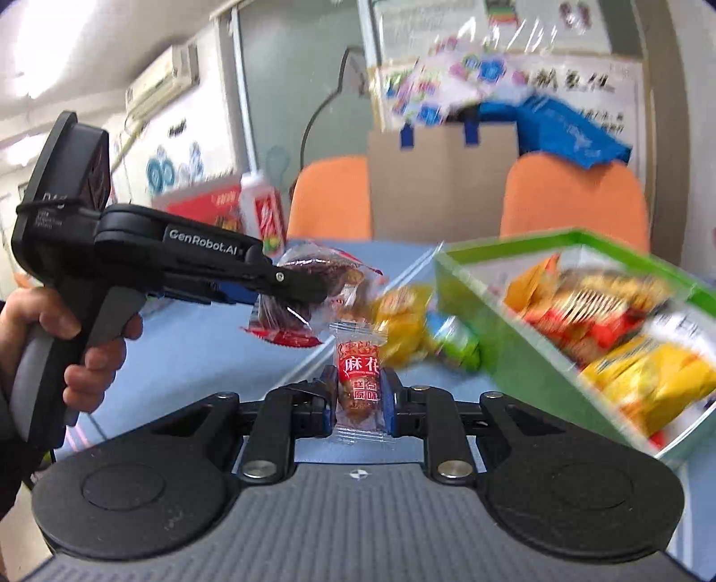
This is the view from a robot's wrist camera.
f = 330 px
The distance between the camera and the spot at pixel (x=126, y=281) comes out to 13.7 cm.
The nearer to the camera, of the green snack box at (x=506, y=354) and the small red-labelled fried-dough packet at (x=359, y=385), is the small red-labelled fried-dough packet.
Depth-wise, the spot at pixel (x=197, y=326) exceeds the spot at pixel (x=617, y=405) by 26.2 cm.
